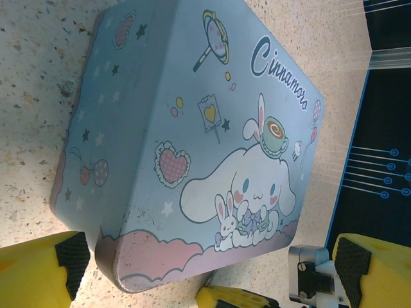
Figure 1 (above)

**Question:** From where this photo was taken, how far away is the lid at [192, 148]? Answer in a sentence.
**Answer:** In this image, the depth of the lid at [192, 148] is roughly 10 centimetres.

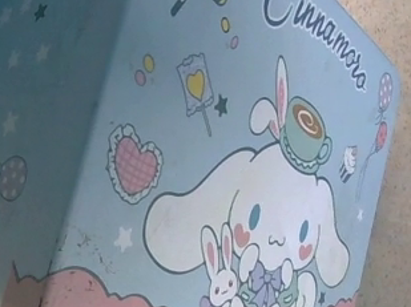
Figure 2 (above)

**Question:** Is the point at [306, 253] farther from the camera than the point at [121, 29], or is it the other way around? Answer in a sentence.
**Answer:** Between the point at [306, 253] and the point at [121, 29], the more distant from the lens is the point at [306, 253].

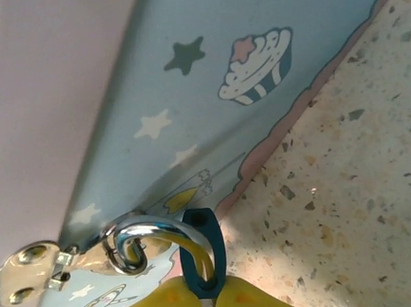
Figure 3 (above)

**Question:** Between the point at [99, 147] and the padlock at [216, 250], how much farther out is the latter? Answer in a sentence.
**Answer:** In this image, the padlock at [216, 250] is behind the point at [99, 147] by roughly 3 centimetres.

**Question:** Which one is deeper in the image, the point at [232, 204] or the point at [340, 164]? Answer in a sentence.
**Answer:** Between the point at [340, 164] and the point at [232, 204], the greater distance from the camera belongs to the point at [232, 204].

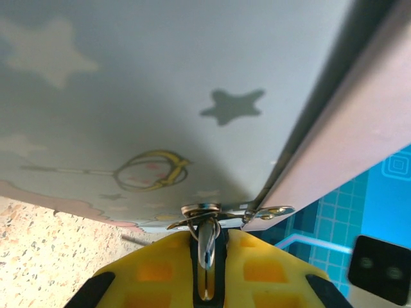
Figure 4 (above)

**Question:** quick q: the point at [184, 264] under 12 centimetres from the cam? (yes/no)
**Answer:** Yes

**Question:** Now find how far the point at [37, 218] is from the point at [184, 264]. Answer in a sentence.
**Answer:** The estimated distance from the point at [37, 218] to the point at [184, 264] is 9 centimetres.

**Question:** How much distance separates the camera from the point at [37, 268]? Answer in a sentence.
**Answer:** The point at [37, 268] appears at a camera distance of 12 centimetres.

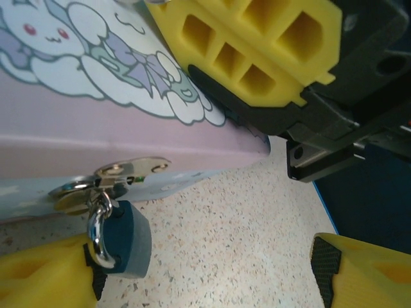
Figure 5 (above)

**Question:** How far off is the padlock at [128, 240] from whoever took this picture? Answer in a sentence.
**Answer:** The padlock at [128, 240] appears at a camera distance of 8 centimetres.

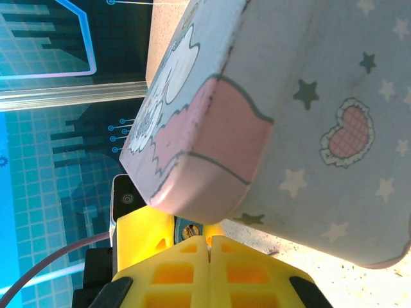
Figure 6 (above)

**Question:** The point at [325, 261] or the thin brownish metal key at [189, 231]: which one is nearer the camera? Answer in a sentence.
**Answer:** Checking the point at [325, 261] against the thin brownish metal key at [189, 231], the one with less depth is the thin brownish metal key at [189, 231].

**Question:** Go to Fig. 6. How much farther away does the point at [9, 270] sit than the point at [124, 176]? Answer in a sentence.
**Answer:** The depth of the point at [9, 270] exceeds that of the point at [124, 176] by 41 centimetres.

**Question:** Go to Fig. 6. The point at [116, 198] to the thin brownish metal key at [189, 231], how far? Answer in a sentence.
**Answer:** The real-world distance between the point at [116, 198] and the thin brownish metal key at [189, 231] is approximately 10 centimetres.

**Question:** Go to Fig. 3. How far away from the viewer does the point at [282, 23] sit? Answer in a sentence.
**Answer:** Looking through the camera, the point at [282, 23] is about 6 centimetres away.

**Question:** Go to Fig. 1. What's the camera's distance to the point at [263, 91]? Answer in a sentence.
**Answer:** The camera sees the point at [263, 91] at a depth of 14 centimetres.

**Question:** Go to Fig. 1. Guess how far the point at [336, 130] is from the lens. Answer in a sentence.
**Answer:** The range from the camera to the point at [336, 130] is 52 centimetres.

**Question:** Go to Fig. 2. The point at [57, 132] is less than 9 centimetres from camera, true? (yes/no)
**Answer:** No

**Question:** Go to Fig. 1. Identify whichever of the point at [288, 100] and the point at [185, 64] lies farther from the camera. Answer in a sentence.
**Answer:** Out of the point at [288, 100] and the point at [185, 64], the one further from the camera is the point at [288, 100].

